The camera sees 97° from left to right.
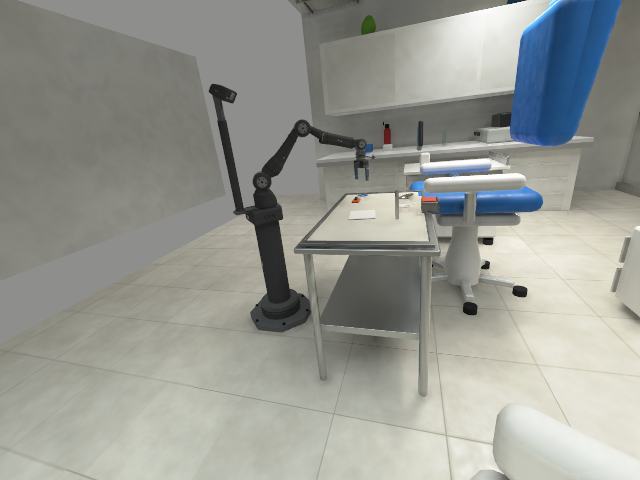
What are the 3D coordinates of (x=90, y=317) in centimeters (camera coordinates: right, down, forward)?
(-197.5, 66.7, 246.3)

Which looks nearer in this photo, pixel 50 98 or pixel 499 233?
pixel 499 233

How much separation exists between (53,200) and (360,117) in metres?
4.869

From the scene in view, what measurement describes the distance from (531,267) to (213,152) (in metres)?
7.048

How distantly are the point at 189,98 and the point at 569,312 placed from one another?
7466mm

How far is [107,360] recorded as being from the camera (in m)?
1.918

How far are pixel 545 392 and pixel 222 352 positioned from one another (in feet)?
5.881

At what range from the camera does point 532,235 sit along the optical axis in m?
3.129

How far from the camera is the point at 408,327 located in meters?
1.373

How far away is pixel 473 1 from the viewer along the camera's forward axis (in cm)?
413.0

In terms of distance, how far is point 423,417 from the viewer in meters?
1.320

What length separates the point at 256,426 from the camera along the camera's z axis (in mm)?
1364

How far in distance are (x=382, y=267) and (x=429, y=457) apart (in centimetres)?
108.0

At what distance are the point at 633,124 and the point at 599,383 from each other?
4798 mm

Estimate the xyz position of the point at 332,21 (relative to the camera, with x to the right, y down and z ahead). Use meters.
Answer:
(0.205, -3.588, 4.701)

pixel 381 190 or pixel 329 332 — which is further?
pixel 381 190

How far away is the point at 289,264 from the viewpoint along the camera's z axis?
120.88 inches

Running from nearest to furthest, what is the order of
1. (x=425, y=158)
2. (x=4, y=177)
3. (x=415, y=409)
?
1. (x=415, y=409)
2. (x=425, y=158)
3. (x=4, y=177)

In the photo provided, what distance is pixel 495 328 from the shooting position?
182.3 centimetres

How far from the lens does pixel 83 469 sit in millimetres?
1257

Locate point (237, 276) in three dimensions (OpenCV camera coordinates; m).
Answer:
(-0.843, 0.373, 2.925)

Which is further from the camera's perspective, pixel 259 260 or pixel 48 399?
pixel 259 260

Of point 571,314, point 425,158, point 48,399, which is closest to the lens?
point 48,399
